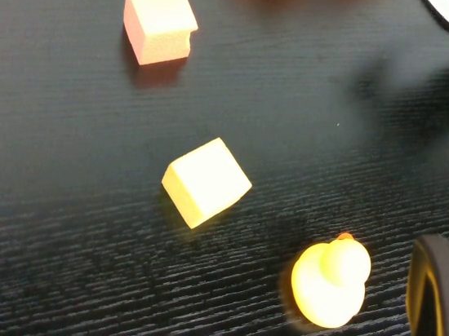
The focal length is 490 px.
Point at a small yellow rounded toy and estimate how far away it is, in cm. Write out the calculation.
Pixel: (331, 272)
Endpoints: (319, 243), (348, 320)
Apparent size = √((348 − 319)² + (320 − 243)²) = 82 px
Physical size ≈ 5.0 cm
Depth = focal length × physical size ÷ apparent size = 490 × 5.0 ÷ 82 = 29.9 cm
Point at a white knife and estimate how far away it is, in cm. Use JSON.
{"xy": [442, 2], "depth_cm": 48.5}
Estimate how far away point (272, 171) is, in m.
0.352
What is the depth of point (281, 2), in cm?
42.3
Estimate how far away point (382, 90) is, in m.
0.415
